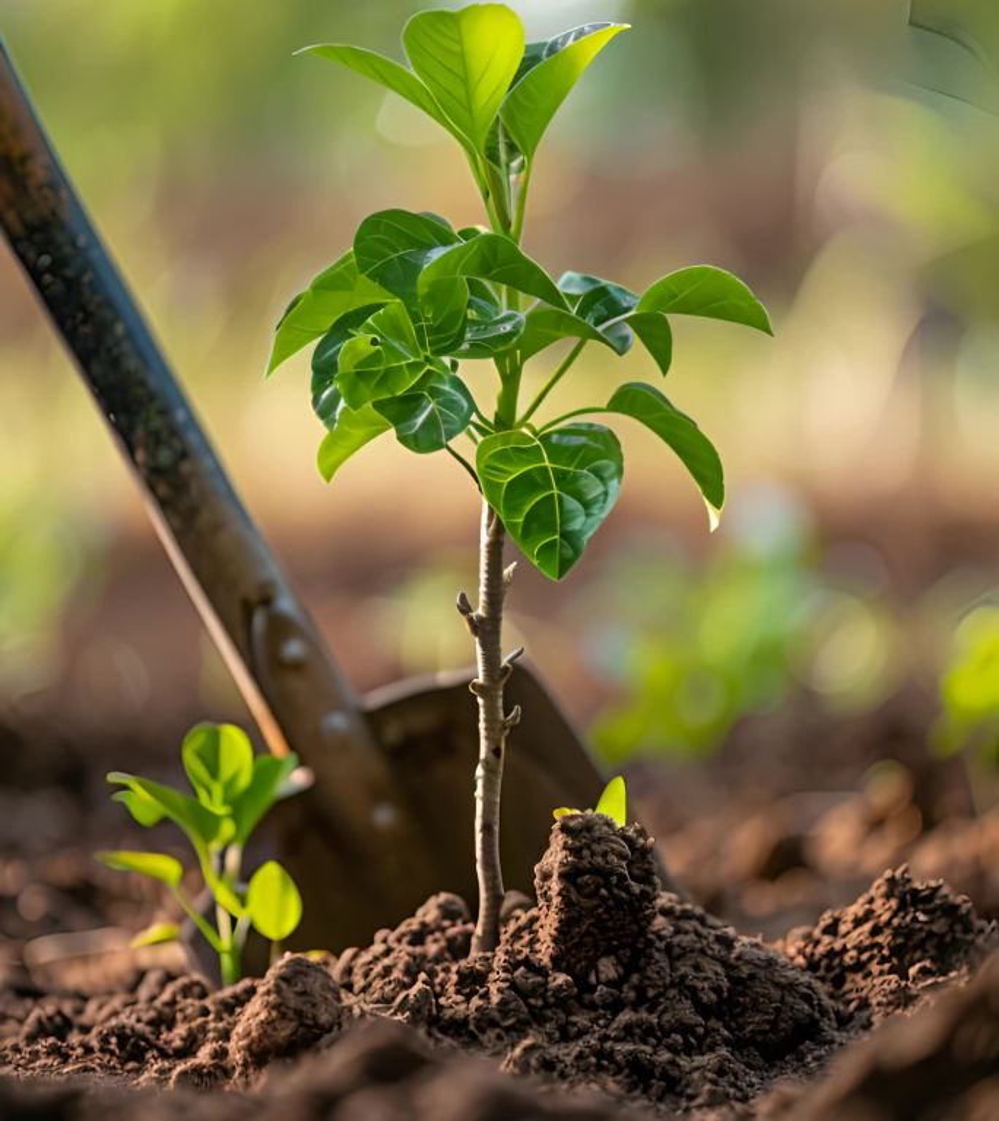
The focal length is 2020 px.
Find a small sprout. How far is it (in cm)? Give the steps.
Position in the image: (216, 841)
Edge pixels: (205, 724), (231, 981)
Apparent size = √((231 - 205)² + (981 - 724)²) = 258 px
Actual size ≈ 13.8 cm
Distance from the camera = focal length × actual size / apparent size = 2020 × 13.8 / 258 = 108.0 cm
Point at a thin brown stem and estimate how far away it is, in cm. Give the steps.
Position in the image: (490, 730)
Edge pixels: (490, 507), (490, 949)
Apparent size = 949 - 507 = 442 px
Actual size ≈ 20.2 cm
Distance from the camera = focal length × actual size / apparent size = 2020 × 20.2 / 442 = 92.3 cm
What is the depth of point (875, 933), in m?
0.983
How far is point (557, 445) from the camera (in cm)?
85.8
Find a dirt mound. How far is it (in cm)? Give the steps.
Position in the image: (603, 984)
Edge pixels: (341, 958), (831, 1023)
Apparent size = √((831 - 341)² + (1023 - 958)²) = 494 px
Actual size ≈ 22.2 cm
Distance from the camera = focal length × actual size / apparent size = 2020 × 22.2 / 494 = 90.8 cm
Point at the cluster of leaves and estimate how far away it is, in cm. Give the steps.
Position in the image: (492, 302)
Edge pixels: (427, 13), (558, 578)
Apparent size = √((558 - 427)² + (578 - 13)²) = 580 px
Actual size ≈ 24.7 cm
Distance from the camera = focal length × actual size / apparent size = 2020 × 24.7 / 580 = 86.0 cm
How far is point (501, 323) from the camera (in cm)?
85.5
